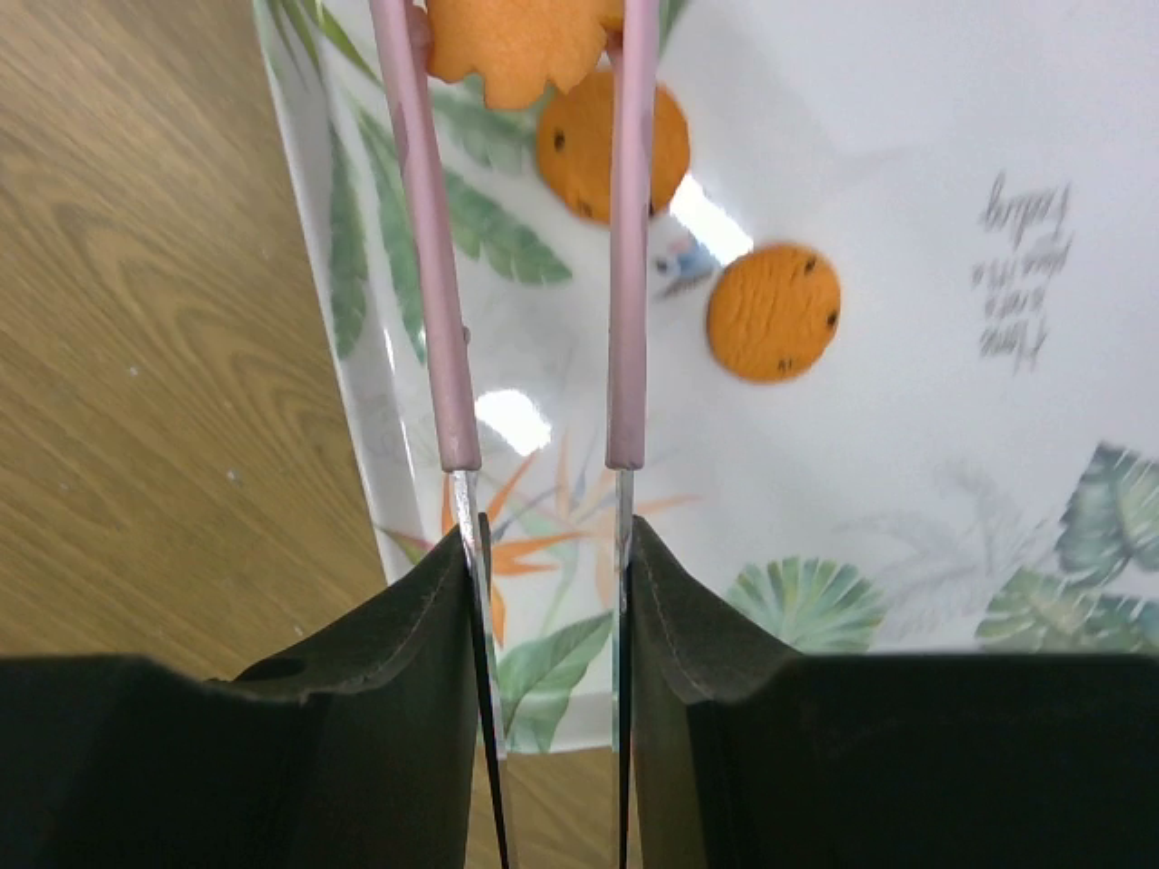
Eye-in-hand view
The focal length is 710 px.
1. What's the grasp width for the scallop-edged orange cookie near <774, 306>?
40 mm
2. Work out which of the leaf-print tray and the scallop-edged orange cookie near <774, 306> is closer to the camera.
the scallop-edged orange cookie
